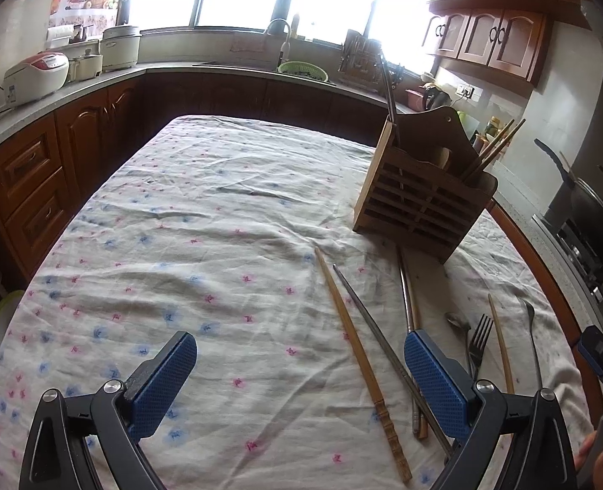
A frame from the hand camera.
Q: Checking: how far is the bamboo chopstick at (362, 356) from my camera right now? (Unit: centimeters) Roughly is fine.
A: 19 cm
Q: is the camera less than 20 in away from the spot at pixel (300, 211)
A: yes
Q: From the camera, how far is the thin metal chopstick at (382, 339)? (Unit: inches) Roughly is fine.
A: 8 in
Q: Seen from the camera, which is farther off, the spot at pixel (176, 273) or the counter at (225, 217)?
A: the counter at (225, 217)
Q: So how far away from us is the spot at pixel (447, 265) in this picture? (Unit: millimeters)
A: 320 mm
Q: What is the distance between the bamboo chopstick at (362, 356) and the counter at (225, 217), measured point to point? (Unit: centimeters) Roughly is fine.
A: 20 cm
